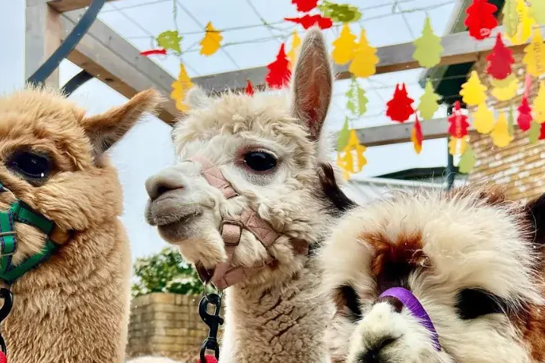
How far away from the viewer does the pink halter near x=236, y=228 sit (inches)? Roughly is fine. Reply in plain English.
The pink halter near x=236, y=228 appears at a camera distance of 49 in.

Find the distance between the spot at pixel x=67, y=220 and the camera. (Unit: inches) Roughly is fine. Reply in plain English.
Along the camera's viewing axis, the spot at pixel x=67, y=220 is 46 in out.

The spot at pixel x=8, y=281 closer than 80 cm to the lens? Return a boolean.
False

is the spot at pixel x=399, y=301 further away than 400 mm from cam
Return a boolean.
True

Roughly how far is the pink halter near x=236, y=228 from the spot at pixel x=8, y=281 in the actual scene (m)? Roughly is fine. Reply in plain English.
Measured point to point, the pink halter near x=236, y=228 and the spot at pixel x=8, y=281 are 0.28 m apart.

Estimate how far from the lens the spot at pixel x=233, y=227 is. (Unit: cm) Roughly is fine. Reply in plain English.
From where the picture was taken, the spot at pixel x=233, y=227 is about 124 cm away.

